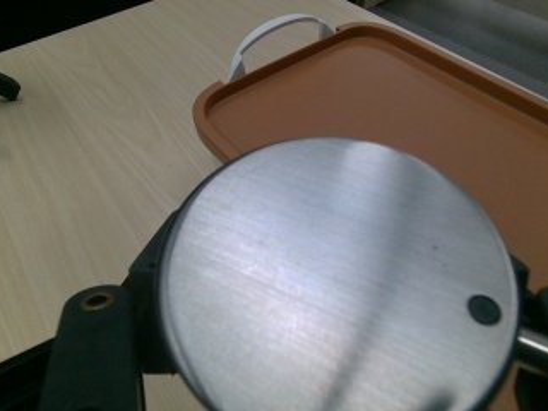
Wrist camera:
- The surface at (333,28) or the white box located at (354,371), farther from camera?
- This image doesn't seem to have a white box in it.
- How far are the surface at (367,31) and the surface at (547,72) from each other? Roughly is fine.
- 1.48 meters.
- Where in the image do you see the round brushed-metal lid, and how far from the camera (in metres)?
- (338,279), 0.06 meters
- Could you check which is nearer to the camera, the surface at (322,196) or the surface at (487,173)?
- The surface at (322,196).
